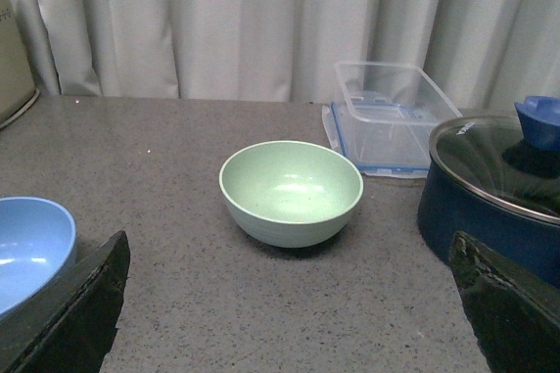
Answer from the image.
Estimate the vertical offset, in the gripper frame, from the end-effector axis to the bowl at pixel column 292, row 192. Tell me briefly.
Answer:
Move the gripper 17.9 centimeters down.
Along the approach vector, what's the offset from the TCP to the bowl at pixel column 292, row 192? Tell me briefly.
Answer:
27.1 centimeters more.
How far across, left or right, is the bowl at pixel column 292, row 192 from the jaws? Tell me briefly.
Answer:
From here, 3.7 centimeters right.
